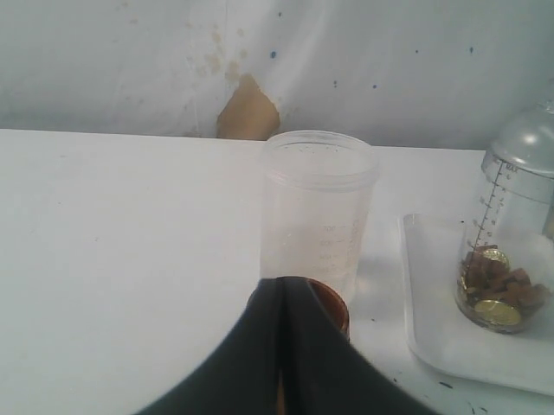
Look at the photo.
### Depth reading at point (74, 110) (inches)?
31.2

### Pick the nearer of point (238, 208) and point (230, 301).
point (230, 301)

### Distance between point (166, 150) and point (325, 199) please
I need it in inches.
17.2

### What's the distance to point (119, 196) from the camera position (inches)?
21.6

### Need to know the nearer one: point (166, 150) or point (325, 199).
point (325, 199)

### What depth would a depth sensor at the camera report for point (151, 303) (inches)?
15.1

